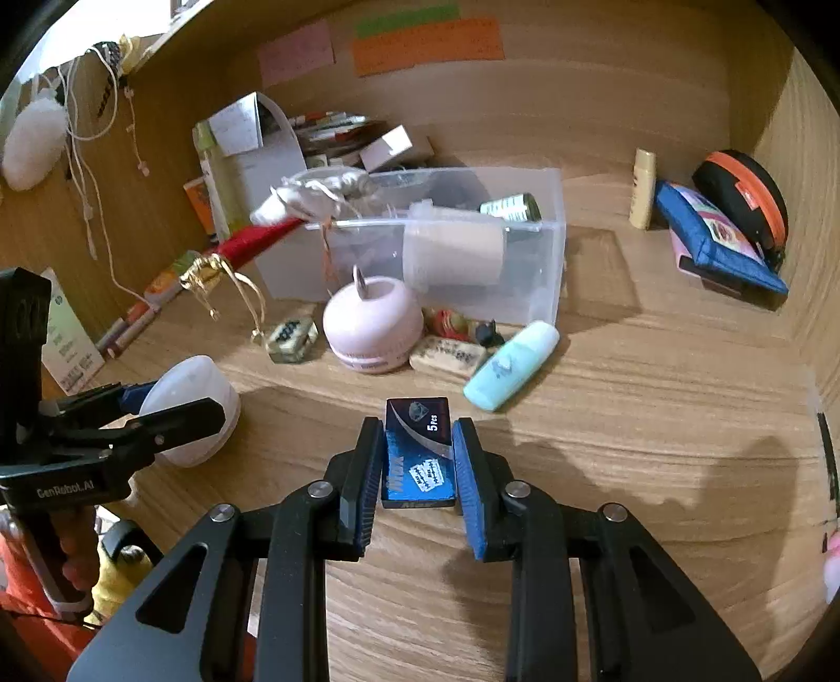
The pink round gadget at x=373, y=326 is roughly 59 mm across.
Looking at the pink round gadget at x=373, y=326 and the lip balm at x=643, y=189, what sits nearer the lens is the pink round gadget.
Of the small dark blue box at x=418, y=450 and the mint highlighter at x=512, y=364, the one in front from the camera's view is the small dark blue box.
